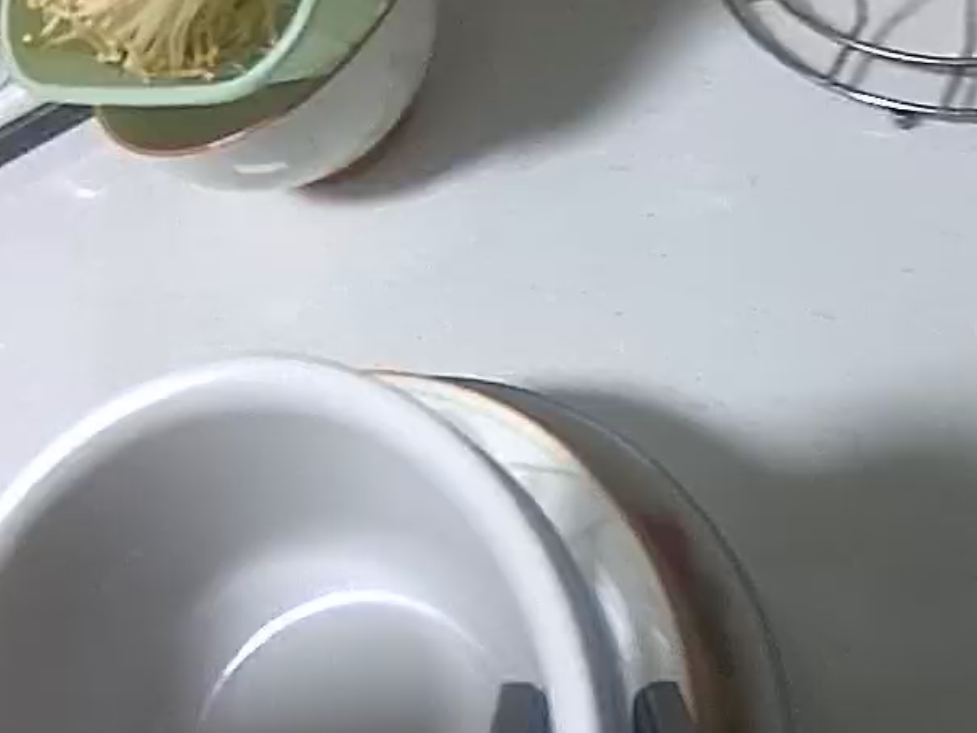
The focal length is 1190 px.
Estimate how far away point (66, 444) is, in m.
0.159
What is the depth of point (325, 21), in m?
0.285
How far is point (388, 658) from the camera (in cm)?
17.5
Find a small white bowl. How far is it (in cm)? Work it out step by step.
Pixel: (273, 142)
Opposite edges: (166, 168), (436, 26)
Size in pixels = √((436 − 166)² + (168 − 26)²) = 305 px
Actual size ≈ 9.0 cm
Distance from the camera = focal length × actual size ÷ size in pixels = 1190 × 9.0 ÷ 305 = 35.1 cm
